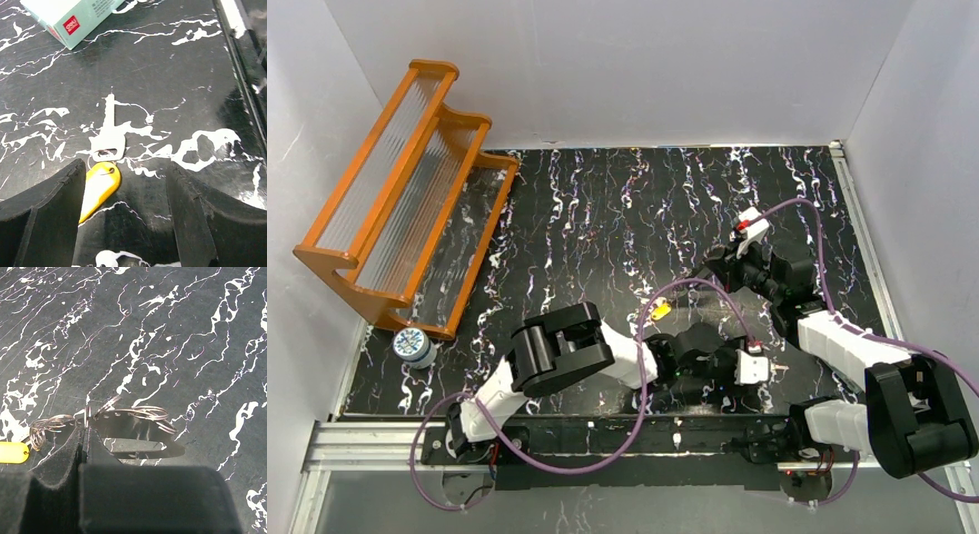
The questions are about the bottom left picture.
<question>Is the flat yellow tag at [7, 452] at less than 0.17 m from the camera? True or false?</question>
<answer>False</answer>
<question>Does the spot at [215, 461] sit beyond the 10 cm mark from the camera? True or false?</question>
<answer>True</answer>
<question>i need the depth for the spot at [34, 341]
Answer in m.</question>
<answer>0.305</answer>
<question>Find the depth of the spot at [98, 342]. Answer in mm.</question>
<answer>307</answer>
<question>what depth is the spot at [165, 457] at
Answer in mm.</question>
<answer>255</answer>
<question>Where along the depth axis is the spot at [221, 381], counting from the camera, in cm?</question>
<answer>29.1</answer>
